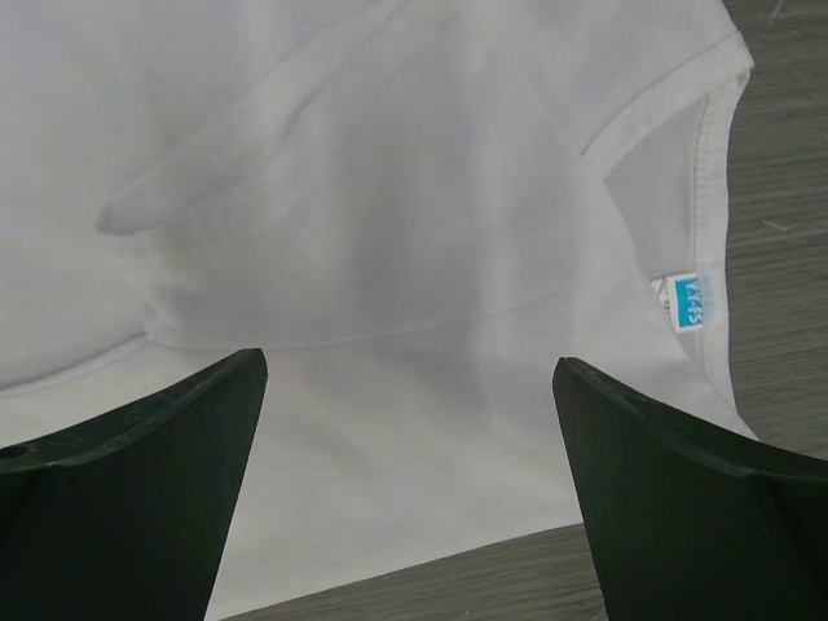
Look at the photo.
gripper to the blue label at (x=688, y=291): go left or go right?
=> Right.
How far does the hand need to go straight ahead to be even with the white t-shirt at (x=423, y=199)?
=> 3.0in.
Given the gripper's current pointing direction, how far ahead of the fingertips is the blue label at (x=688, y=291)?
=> 2.5in.
